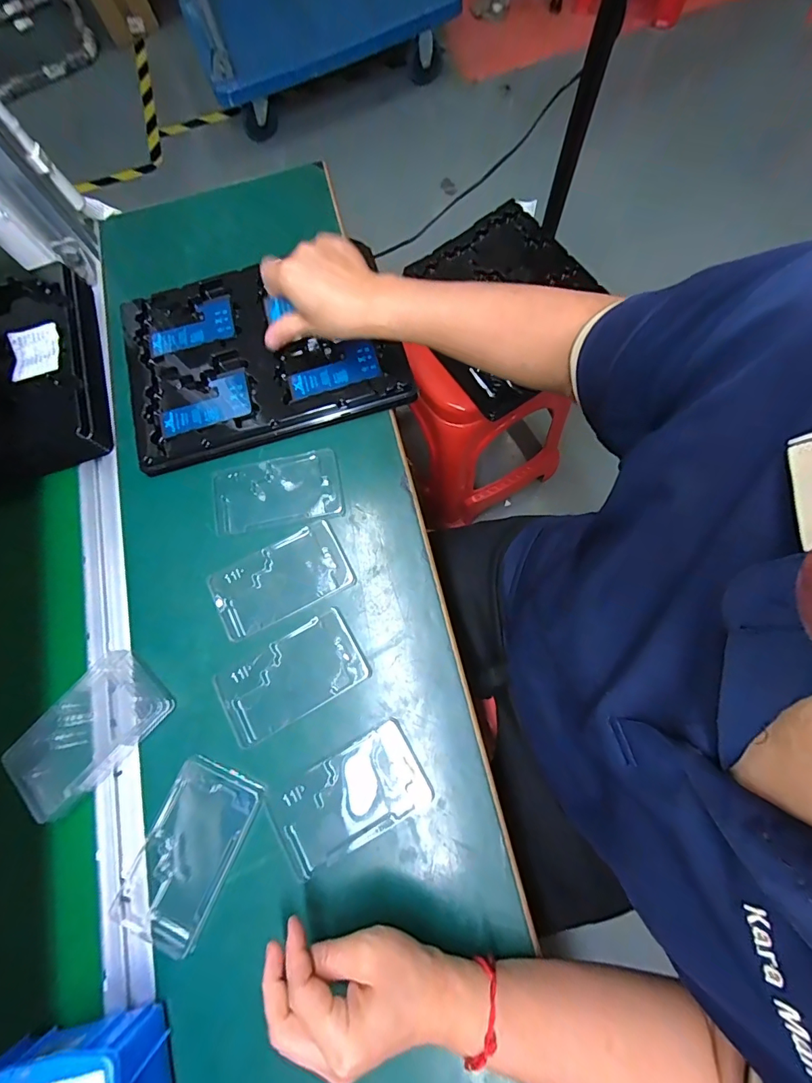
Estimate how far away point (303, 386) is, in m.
0.47
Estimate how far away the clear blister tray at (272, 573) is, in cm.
42.7
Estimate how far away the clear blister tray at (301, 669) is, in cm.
40.3
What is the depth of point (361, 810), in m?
0.37
